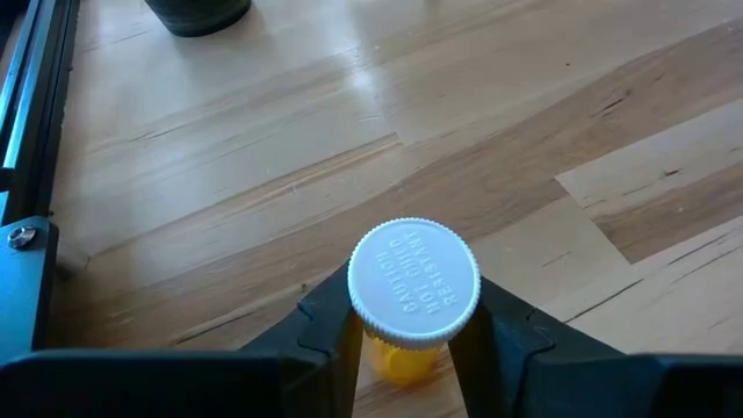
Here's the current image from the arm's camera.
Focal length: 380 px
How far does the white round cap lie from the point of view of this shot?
About 7.7 centimetres.
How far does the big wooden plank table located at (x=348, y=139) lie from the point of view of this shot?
About 20.8 centimetres.
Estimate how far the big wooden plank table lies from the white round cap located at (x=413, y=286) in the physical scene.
About 14.4 centimetres.
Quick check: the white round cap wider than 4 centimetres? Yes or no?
No.
